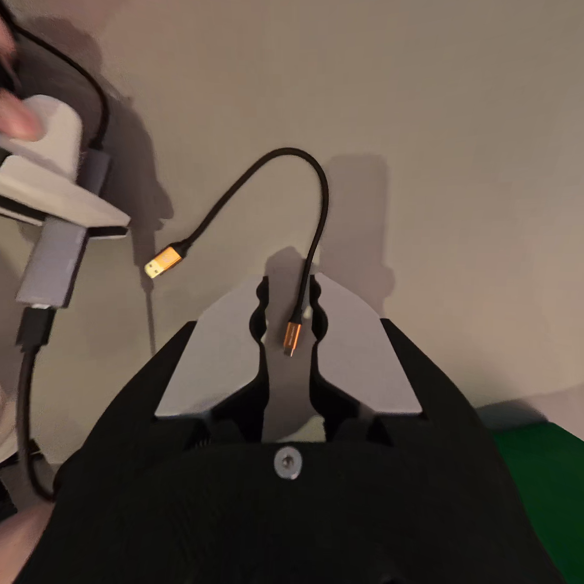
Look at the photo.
range to the surface at <20, 540> - 19 centimetres
the hub at <53, 265> or the grey table at <442, 158> farther away - The grey table
sensor-to-surface at <193, 182> distance - 20 centimetres
the surface at <269, 267> z-depth - 20 centimetres
closer one (the surface at <184, 378>, the surface at <385, 110>) - The surface at <184, 378>
straight-line distance the hub at <53, 265> to the grey table at <442, 158> - 26 centimetres
the surface at <573, 355> to the surface at <385, 110> dist - 23 centimetres
distant one of the surface at <573, 355>, the surface at <530, 480> - The surface at <573, 355>
